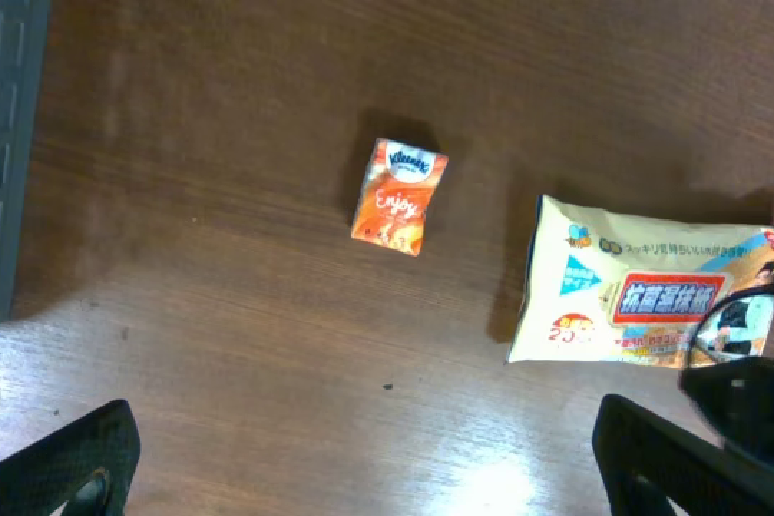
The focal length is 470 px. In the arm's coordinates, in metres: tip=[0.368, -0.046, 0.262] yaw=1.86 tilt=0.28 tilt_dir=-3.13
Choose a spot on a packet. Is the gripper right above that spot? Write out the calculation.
Packet: pixel (631, 274)
Going straight down, the gripper lands at: (342, 237)
Error right in the picture ≈ 0.216 m
Error up in the picture ≈ -0.022 m
Picture right, in the arm's axes = (cos(yaw), sin(yaw)) = (cos(1.86), sin(1.86)) = (-0.285, 0.958)
Picture up, in the arm's axes = (-sin(yaw), cos(yaw)) = (-0.958, -0.285)
Move = error right · picture right + error up · picture up = 0.216 · (-0.285, 0.958) + (-0.022) · (-0.958, -0.285) = (-0.040, 0.213) m
Target = tip + move = (0.368, -0.046) + (-0.040, 0.213) = (0.328, 0.167) m
Distance to move = √((-0.040)² + 0.213²) = 0.217 m
Lined up (within 0.02 m)? 0.217 ≥ 0.02, so no
